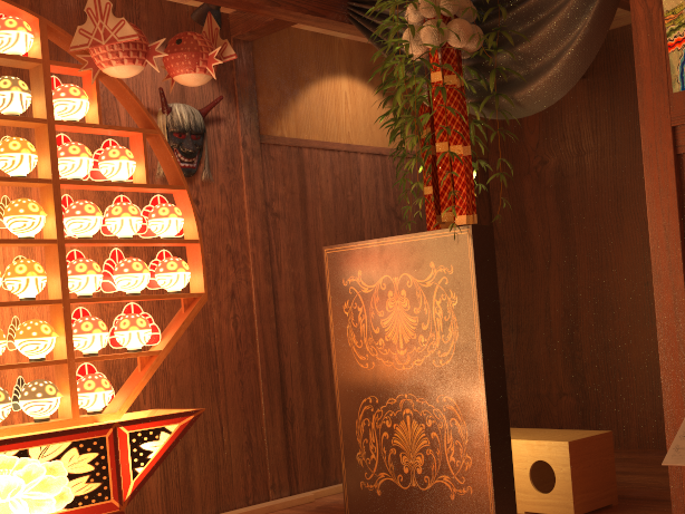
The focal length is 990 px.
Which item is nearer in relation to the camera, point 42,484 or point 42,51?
point 42,484

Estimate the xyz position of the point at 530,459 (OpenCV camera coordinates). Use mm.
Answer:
(819, 888, 4217)

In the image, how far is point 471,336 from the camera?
380 centimetres

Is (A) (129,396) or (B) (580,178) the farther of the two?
(B) (580,178)

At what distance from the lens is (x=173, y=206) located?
414 cm

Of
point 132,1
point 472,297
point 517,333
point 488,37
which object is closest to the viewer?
point 472,297

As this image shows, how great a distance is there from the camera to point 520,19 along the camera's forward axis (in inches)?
156

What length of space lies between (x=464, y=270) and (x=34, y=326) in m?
1.59

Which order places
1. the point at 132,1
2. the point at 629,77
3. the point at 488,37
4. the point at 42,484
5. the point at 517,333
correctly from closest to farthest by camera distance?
1. the point at 42,484
2. the point at 488,37
3. the point at 132,1
4. the point at 629,77
5. the point at 517,333

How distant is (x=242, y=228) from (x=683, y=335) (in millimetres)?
2501

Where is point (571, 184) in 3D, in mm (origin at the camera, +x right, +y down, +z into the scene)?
(1426, -456, 6064)

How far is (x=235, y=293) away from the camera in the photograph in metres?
5.07

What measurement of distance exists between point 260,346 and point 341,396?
0.95 meters

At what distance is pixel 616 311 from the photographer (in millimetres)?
5830

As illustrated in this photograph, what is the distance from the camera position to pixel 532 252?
629 centimetres

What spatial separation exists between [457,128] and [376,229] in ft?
6.23

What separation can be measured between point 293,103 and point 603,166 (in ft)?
6.25

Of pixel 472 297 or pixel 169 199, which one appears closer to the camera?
pixel 472 297

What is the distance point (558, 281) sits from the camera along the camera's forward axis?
6.15m

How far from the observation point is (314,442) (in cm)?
530

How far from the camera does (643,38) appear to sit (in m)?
3.46

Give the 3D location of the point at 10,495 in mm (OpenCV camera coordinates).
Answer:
(-1101, 802, 3425)

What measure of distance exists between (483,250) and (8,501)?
191 cm
